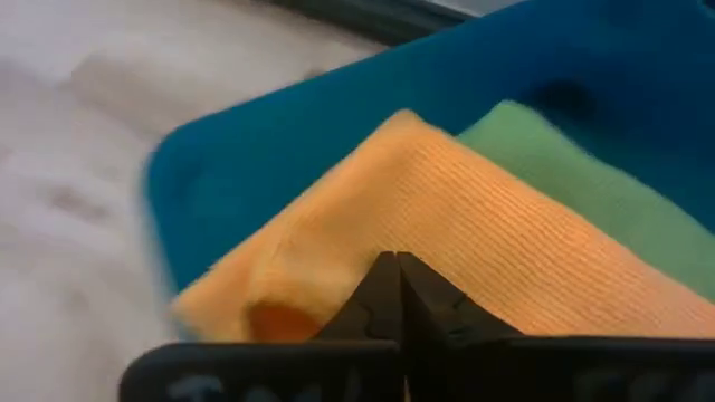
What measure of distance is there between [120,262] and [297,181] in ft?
0.337

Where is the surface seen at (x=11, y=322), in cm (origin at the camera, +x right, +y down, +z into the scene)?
(-14.3, 4.9, 14.8)

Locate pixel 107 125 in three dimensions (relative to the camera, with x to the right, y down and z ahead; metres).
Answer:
(-0.127, -0.039, 0.182)

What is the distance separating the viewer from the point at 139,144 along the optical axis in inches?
7.00

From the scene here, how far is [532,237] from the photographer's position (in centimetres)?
9.6

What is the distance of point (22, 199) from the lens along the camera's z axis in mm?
168

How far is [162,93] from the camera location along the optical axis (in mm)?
189

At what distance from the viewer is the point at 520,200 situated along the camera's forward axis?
0.100 m

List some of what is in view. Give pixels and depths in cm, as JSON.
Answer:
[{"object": "lime green towel", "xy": [581, 191], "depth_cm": 11.8}, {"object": "orange towel", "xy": [448, 223], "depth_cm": 10.0}]

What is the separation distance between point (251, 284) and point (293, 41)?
15.8 centimetres

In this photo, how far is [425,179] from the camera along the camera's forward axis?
10.4cm

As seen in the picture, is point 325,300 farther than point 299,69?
No

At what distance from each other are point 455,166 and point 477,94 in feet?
0.146

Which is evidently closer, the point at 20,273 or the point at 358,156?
the point at 358,156

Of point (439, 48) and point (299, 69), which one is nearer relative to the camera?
point (439, 48)

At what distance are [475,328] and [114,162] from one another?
0.601 ft

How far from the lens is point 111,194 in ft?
0.553

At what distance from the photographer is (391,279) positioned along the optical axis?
8.4cm
